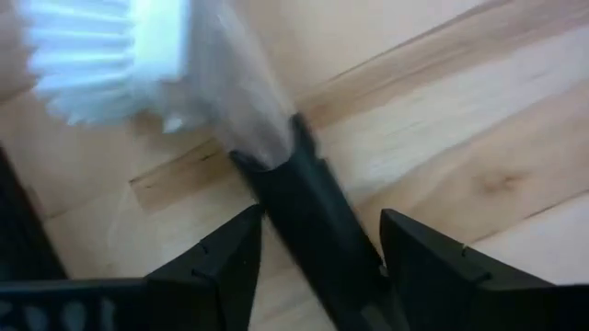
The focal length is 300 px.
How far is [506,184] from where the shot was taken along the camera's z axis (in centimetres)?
12.5

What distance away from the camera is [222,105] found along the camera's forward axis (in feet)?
0.297

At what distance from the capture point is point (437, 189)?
0.127 metres

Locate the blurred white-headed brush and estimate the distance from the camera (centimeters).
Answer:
[109,63], 8.4 centimeters

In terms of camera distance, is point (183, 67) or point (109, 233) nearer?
point (183, 67)

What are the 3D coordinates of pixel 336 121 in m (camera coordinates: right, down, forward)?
(0.017, -0.019, 0.127)

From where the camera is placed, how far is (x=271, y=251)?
0.133m

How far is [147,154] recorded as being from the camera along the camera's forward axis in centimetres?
13.3

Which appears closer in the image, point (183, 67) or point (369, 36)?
point (183, 67)

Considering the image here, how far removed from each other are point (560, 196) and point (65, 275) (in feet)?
0.737

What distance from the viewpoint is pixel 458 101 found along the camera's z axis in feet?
0.403

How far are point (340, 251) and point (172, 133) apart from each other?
0.087 meters

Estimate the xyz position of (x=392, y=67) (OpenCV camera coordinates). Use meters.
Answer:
(0.040, -0.042, 0.123)

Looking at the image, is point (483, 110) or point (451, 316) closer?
point (451, 316)

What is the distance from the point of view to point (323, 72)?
125 mm

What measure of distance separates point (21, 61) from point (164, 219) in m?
0.095

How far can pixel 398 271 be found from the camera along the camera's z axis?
9.0 centimetres

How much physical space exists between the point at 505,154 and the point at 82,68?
156 mm
